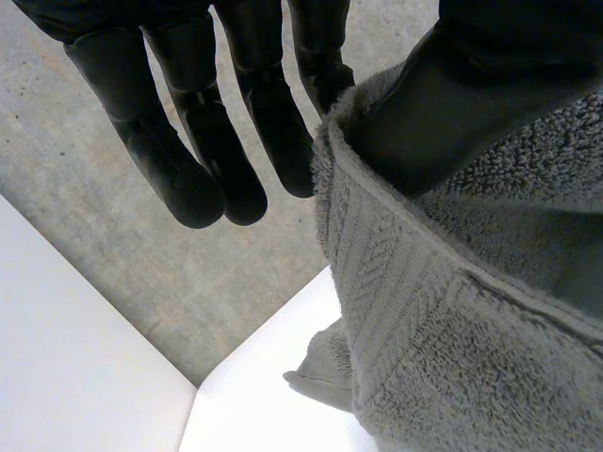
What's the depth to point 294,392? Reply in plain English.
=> From where the picture was taken, point 294,392 is about 41.5 centimeters away.
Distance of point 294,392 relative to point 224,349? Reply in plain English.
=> The distance of point 224,349 from point 294,392 is about 32.7 centimeters.
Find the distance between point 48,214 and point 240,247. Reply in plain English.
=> The distance from point 48,214 to point 240,247 is 34.4 centimeters.
